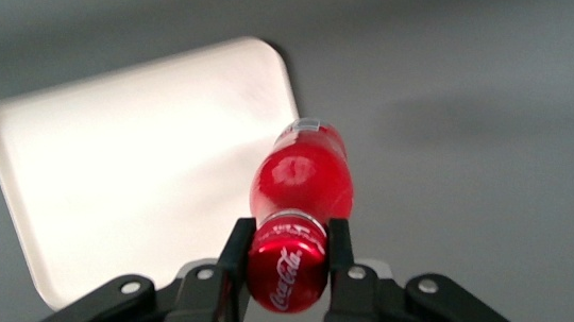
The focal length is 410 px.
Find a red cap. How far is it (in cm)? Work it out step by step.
Location: (287, 273)
Edge pixels: (287, 210), (287, 311)
Apparent span = 311 - 210 = 101 px
Real span ≈ 3.1 cm
Distance from the camera = focal length · real span / apparent span = 410 · 3.1 / 101 = 12.6 cm
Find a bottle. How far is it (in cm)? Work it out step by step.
Location: (301, 188)
Edge pixels: (252, 213), (348, 217)
Apparent span = √((348 - 252)² + (217 - 213)²) = 96 px
Real span ≈ 4.2 cm
Distance from the camera = focal length · real span / apparent span = 410 · 4.2 / 96 = 17.9 cm
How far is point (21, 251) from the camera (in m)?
0.503
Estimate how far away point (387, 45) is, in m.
0.432
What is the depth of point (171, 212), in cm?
47.9
